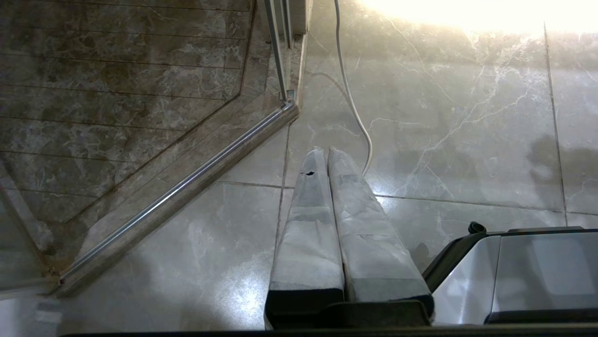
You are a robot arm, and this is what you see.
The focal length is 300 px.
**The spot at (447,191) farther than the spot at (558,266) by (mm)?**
268 mm

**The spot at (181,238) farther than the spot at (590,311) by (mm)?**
266 mm

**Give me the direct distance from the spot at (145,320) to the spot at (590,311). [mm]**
684 mm

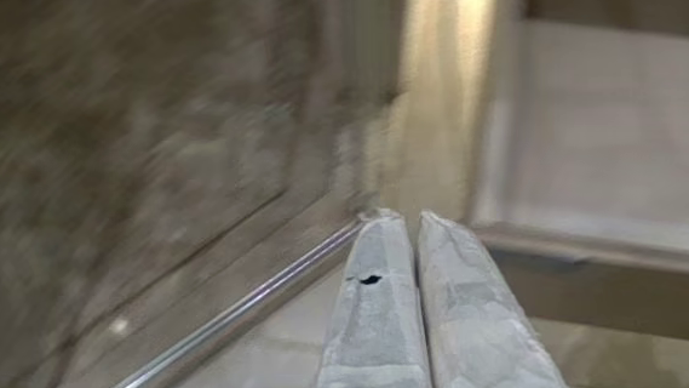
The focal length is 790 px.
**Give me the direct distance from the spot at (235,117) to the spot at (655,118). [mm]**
543 mm

